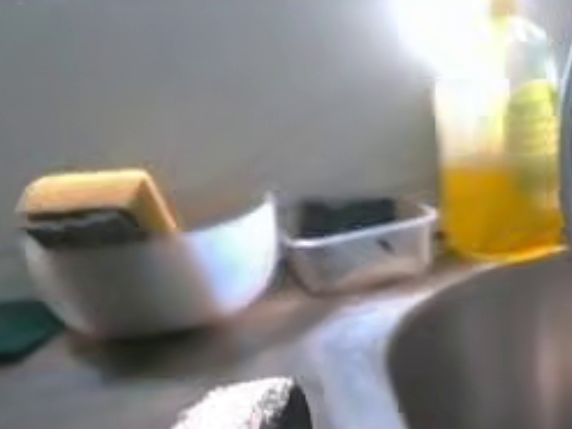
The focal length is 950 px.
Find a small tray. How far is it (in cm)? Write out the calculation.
Pixel: (364, 235)
Endpoints: (283, 245), (434, 245)
Apparent size = 434 - 283 = 151 px
Real size ≈ 8.8 cm
Distance = focal length * real size / apparent size = 950 * 8.8 / 151 = 55.4 cm
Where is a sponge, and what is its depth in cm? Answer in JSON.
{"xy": [105, 195], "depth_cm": 46.4}
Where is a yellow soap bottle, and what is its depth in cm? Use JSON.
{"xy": [503, 140], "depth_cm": 54.9}
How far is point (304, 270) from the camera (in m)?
0.54
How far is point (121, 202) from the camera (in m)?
0.46
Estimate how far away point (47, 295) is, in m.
0.51
